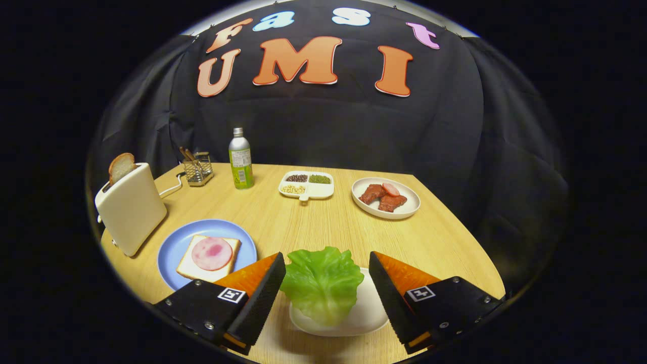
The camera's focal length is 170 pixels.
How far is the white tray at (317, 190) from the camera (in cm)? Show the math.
True size ≈ 16.5 cm
Opposite edges: (278, 186), (333, 186)
Apparent size = 333 − 278 = 55 px
Depth = focal length × true size ÷ apparent size = 170 × 16.5 ÷ 55 = 51.0 cm
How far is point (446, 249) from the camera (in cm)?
28.7
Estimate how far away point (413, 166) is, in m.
0.733
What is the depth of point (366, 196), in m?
0.444
